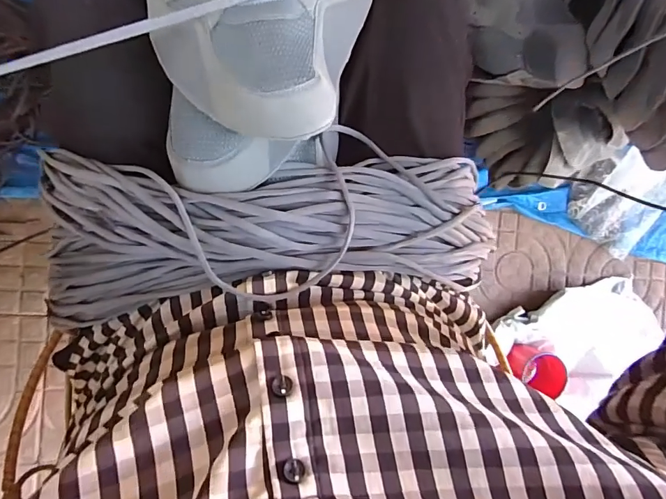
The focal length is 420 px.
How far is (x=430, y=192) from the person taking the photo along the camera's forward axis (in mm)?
348

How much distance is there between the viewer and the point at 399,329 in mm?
303

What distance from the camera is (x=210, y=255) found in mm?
316

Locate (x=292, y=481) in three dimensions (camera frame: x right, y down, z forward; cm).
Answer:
(-1.9, 11.0, 20.0)

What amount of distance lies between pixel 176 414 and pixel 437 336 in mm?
186

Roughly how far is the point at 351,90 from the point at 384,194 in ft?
0.318

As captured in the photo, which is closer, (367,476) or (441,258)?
(367,476)

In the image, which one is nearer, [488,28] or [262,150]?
[262,150]

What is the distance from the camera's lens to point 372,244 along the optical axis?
0.337m

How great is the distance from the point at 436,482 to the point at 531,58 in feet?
1.894

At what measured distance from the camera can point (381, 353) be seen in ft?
0.843

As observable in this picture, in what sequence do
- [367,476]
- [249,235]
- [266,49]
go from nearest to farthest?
1. [367,476]
2. [266,49]
3. [249,235]

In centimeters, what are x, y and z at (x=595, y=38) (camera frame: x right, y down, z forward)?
(30.8, -24.8, 49.5)

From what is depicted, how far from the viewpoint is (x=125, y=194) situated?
311mm

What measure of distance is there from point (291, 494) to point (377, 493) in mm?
44

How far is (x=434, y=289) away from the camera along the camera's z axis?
387 millimetres

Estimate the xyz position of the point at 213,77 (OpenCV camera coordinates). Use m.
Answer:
(-0.077, -0.112, 0.274)

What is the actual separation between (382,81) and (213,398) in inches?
10.90

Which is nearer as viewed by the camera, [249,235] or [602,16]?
[249,235]

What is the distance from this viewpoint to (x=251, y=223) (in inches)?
12.10

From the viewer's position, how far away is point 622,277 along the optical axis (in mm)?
886

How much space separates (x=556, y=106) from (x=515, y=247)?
1.093ft

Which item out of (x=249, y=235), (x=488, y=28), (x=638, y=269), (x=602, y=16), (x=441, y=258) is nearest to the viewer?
(x=249, y=235)
